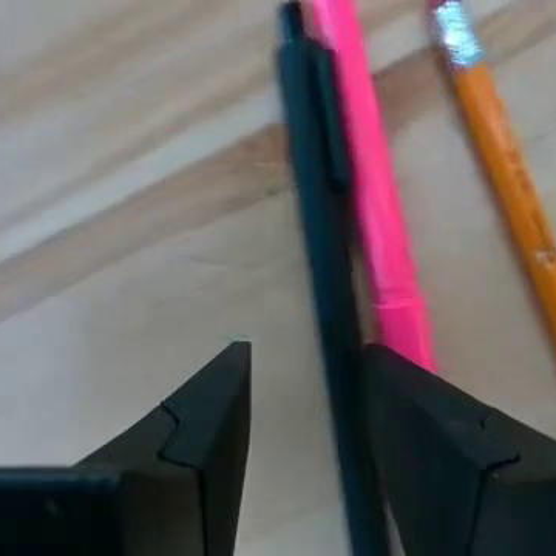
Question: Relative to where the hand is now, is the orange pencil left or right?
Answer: right

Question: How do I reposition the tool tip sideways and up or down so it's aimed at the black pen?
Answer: left by 0 inches, up by 2 inches

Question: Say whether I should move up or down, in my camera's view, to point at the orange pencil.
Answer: up

